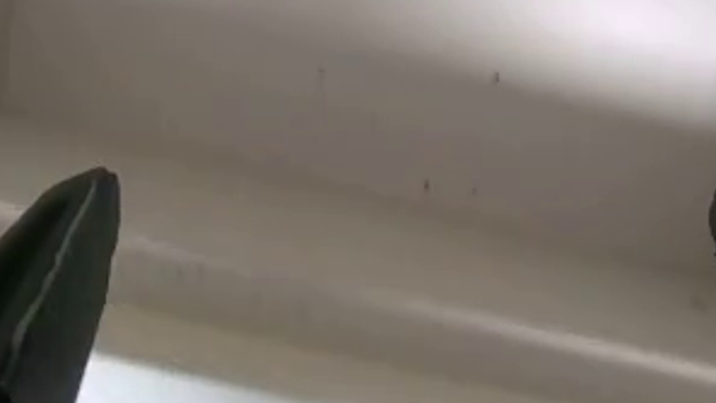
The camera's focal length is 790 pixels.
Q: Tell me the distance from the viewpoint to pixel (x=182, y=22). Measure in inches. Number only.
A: 13
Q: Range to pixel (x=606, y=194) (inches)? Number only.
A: 13
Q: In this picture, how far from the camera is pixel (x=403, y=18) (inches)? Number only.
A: 13
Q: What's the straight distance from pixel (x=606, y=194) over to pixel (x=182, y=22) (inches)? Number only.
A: 8
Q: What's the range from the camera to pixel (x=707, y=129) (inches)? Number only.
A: 13
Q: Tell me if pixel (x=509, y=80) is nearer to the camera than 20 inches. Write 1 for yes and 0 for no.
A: 1
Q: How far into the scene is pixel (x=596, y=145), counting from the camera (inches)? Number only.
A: 13
